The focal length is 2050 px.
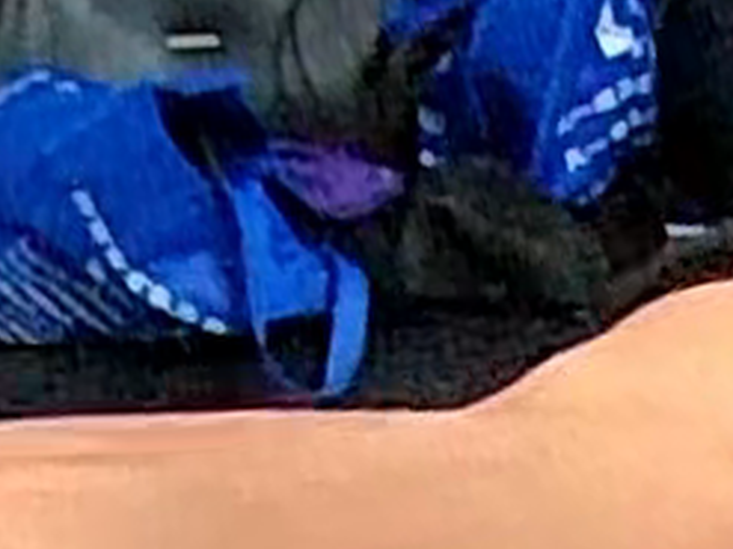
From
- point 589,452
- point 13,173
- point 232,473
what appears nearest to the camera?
point 232,473

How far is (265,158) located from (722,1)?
0.40 meters

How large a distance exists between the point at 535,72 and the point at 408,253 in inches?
6.89

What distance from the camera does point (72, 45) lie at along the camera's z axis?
6.512ft

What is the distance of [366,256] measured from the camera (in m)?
1.57

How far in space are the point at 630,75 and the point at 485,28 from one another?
12.9cm

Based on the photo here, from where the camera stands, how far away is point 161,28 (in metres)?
1.96

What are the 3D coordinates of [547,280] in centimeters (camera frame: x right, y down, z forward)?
(14.5, 0.5, 163.1)

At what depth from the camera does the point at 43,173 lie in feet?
4.83

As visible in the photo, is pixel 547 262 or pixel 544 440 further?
pixel 547 262

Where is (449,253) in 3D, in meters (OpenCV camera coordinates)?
(0.064, -0.016, 1.581)

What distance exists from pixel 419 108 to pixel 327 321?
21.1 cm

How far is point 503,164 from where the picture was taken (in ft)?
5.30

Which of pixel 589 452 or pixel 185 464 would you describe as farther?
pixel 589 452

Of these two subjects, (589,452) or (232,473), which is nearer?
(232,473)

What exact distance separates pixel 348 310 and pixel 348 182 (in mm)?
127

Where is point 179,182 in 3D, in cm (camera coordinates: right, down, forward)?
(-12.8, -6.4, 144.3)

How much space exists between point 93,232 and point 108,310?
10.1 cm

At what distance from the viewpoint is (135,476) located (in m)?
0.20

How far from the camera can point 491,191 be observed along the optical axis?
5.287 feet

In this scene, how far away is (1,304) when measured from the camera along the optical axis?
1629 mm

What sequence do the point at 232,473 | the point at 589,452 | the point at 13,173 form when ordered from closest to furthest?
the point at 232,473 → the point at 589,452 → the point at 13,173

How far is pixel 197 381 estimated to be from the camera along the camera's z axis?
1.63m
